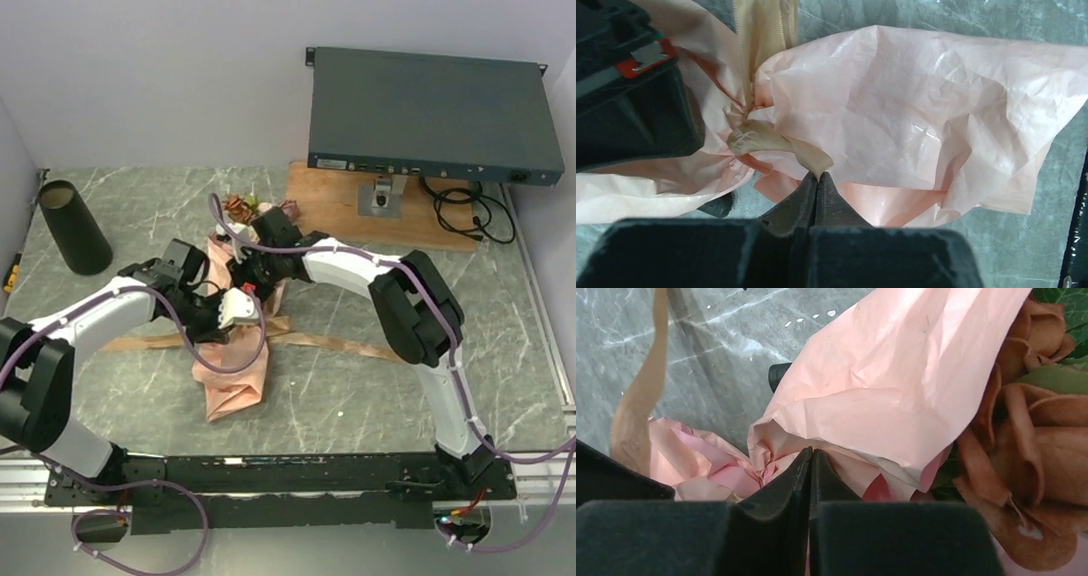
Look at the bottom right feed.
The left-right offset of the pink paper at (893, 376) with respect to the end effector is 3.2 centimeters right.
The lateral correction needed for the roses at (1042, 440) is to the right.
